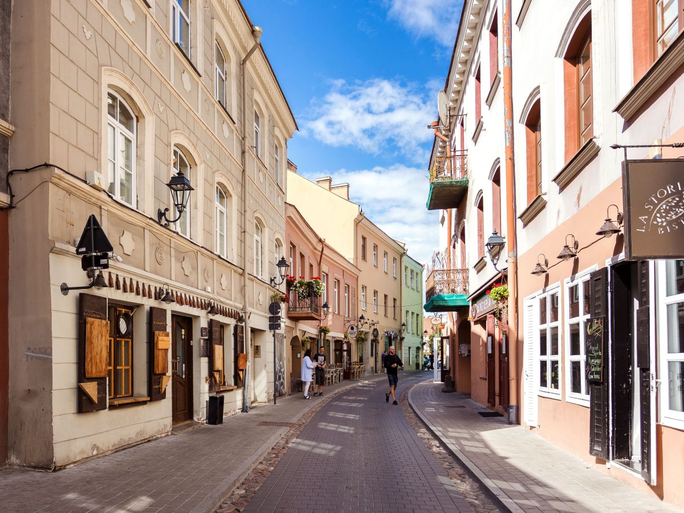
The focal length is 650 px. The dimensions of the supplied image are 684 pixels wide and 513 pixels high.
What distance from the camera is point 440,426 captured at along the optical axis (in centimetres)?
1251

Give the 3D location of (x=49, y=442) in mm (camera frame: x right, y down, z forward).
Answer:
(-3346, 2132, 7429)

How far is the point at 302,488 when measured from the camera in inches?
284

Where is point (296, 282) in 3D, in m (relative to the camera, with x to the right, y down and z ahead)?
(-1.64, 0.93, 23.20)

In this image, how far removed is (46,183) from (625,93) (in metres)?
6.72

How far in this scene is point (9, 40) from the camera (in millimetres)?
7894

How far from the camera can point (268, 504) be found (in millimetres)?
6446

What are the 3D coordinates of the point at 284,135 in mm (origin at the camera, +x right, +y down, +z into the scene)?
(-2076, -4346, 23268)

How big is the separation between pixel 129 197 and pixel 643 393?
7735 millimetres

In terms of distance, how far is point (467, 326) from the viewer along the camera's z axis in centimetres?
2267

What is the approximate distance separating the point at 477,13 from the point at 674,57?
1226cm

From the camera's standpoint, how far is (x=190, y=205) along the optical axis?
12956mm

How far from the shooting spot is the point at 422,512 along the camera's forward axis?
20.4ft

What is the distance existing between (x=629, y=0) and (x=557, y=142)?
310cm

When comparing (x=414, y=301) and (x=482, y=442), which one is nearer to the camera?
(x=482, y=442)

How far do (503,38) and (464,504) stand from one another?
33.6 feet

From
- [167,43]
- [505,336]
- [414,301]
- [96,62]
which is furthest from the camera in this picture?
[414,301]

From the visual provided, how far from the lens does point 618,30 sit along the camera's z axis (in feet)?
24.4

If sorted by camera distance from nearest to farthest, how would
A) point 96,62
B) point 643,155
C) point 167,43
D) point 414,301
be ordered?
point 643,155
point 96,62
point 167,43
point 414,301

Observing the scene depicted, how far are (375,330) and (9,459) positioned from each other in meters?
33.3

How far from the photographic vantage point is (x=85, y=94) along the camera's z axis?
8691mm

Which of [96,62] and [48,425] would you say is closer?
[48,425]

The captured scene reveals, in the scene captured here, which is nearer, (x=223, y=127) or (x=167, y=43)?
(x=167, y=43)
